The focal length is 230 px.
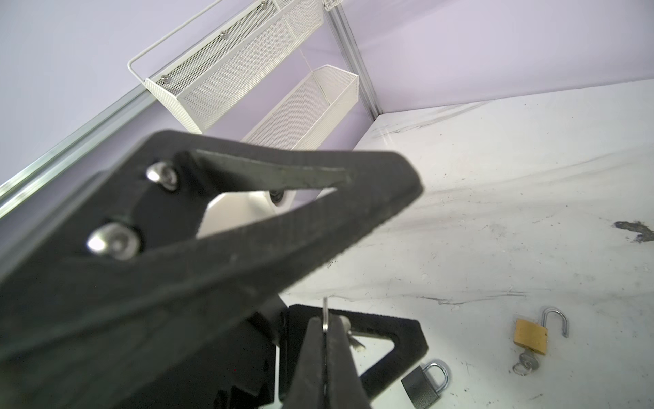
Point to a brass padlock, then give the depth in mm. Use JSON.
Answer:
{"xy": [530, 336], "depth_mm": 235}

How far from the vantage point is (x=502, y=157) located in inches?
15.69

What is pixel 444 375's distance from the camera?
26.0 cm

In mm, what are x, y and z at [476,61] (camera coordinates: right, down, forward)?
(337, -280, 503)

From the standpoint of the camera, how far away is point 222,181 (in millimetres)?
70

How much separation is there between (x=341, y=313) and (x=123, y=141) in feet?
1.544

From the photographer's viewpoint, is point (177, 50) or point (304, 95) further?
point (304, 95)

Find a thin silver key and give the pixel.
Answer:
(325,311)

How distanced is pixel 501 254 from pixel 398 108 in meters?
0.539

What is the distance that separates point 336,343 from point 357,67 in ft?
2.446

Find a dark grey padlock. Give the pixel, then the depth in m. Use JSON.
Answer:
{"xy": [422, 386], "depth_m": 0.255}

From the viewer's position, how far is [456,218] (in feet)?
1.221

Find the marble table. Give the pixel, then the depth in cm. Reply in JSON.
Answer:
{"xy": [496, 177], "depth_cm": 38.2}

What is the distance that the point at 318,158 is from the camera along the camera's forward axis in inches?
2.44

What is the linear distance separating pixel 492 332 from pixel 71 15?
2.277 feet

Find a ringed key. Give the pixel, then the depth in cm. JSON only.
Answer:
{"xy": [527, 363], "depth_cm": 23.1}

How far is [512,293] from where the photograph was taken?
274 mm

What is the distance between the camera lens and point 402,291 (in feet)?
1.129

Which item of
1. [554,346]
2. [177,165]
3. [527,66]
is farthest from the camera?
[527,66]

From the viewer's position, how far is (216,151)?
0.214ft

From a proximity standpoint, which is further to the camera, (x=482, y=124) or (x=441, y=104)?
(x=441, y=104)

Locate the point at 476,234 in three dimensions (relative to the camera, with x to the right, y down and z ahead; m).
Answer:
(0.227, 0.050, 0.340)
